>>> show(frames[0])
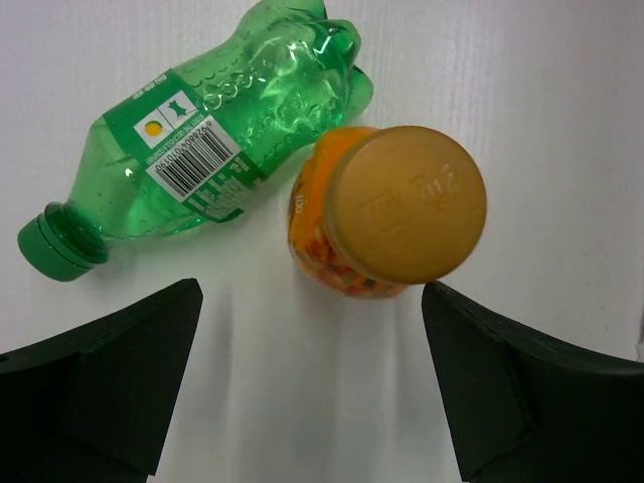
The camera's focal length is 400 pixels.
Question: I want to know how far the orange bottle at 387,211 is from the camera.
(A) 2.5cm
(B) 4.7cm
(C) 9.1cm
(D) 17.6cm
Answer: (C) 9.1cm

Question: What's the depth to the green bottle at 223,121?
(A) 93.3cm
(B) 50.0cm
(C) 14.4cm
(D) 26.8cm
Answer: (C) 14.4cm

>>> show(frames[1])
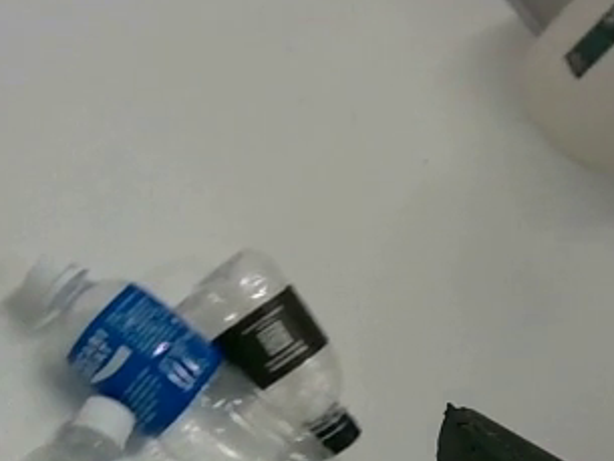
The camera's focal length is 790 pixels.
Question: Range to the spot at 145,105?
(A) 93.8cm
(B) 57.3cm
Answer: (B) 57.3cm

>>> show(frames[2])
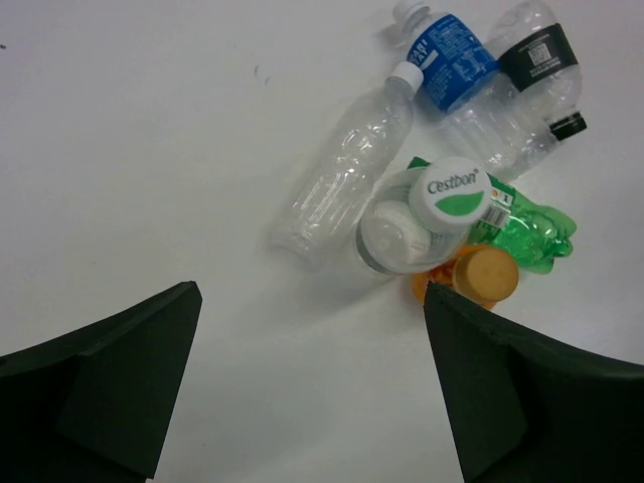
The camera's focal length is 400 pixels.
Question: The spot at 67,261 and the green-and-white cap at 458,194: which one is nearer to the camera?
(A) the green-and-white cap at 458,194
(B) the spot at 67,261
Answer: (A) the green-and-white cap at 458,194

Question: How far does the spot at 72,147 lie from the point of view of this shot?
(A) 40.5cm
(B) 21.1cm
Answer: (A) 40.5cm

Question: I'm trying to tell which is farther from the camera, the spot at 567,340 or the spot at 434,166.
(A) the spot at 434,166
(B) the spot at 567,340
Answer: (B) the spot at 567,340

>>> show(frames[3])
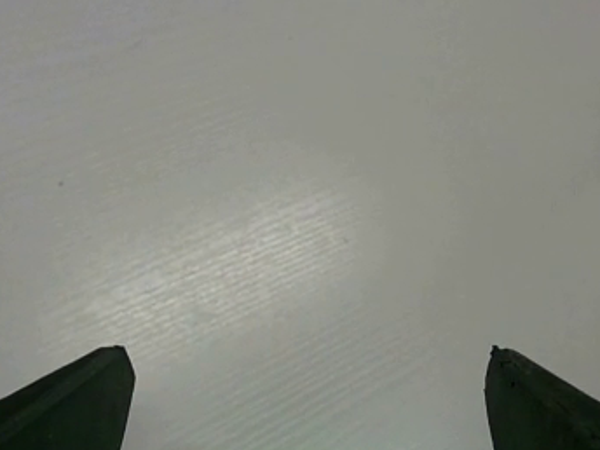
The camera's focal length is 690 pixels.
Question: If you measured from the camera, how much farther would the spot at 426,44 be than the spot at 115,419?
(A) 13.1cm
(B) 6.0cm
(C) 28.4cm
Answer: (C) 28.4cm

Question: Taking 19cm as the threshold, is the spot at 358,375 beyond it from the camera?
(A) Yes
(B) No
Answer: (A) Yes

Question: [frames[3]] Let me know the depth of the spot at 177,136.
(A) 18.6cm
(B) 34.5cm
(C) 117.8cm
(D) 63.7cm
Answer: (B) 34.5cm

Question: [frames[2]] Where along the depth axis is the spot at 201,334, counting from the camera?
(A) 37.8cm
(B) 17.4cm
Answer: (A) 37.8cm

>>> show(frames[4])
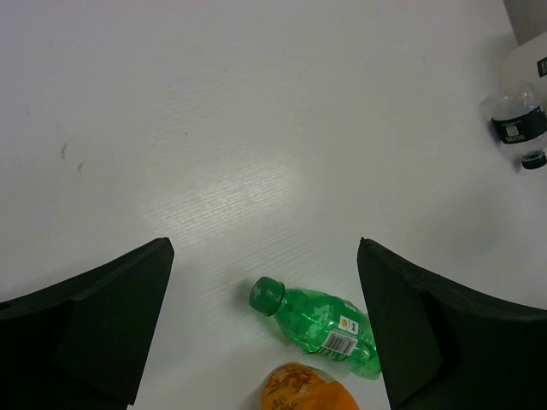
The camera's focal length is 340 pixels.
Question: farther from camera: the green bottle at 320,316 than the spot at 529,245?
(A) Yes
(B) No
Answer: (B) No

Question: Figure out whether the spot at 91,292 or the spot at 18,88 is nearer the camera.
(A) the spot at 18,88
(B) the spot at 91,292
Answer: (B) the spot at 91,292

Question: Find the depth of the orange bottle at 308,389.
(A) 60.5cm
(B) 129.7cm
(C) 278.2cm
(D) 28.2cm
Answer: (D) 28.2cm

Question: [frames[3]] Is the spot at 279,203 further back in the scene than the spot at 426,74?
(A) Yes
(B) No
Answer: (B) No

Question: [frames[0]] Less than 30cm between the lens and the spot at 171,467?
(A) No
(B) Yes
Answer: (B) Yes

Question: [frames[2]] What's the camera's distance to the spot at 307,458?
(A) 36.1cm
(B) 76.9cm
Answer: (A) 36.1cm

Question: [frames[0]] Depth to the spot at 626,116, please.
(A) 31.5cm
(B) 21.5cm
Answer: (B) 21.5cm

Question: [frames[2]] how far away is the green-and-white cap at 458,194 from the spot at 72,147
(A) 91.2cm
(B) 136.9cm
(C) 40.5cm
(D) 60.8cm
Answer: (C) 40.5cm

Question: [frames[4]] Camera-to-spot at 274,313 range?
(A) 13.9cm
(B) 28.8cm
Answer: (B) 28.8cm

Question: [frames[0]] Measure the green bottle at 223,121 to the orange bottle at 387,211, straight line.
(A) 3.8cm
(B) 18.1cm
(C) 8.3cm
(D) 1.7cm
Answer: (C) 8.3cm

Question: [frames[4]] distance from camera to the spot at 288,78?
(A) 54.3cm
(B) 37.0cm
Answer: (B) 37.0cm

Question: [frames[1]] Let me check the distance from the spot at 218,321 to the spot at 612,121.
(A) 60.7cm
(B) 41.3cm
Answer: (B) 41.3cm

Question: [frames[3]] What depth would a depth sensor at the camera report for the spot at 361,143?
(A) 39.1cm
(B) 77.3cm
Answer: (A) 39.1cm

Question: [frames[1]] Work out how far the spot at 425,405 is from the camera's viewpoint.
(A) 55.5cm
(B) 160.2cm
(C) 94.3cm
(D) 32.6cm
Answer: (A) 55.5cm

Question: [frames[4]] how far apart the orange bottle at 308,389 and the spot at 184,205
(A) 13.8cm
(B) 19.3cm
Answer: (B) 19.3cm

